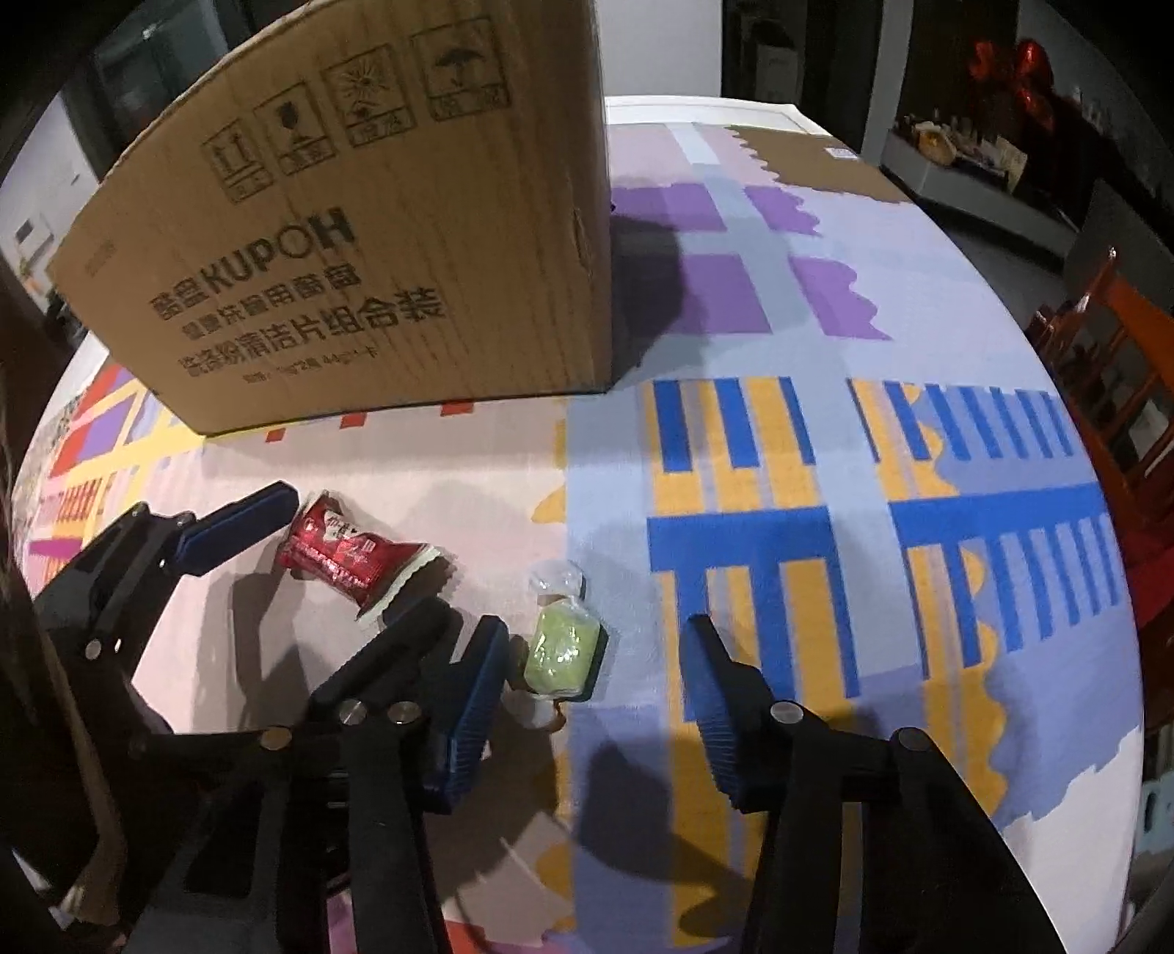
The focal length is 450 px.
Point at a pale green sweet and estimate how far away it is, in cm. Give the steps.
Position in the image: (564, 641)
Edge pixels: (550, 696), (575, 600)
Size in the image = sqrt((575 - 550)^2 + (696 - 600)^2) = 99 px
Actual size ≈ 2.8 cm
Depth = focal length * actual size / size in the image = 450 * 2.8 / 99 = 12.7 cm
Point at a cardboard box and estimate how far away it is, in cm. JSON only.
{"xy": [368, 213], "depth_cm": 8.7}
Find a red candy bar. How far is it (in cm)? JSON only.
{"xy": [368, 568], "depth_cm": 12.5}
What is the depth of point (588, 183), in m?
0.089
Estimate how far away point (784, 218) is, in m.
0.216
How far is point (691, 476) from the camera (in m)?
0.148
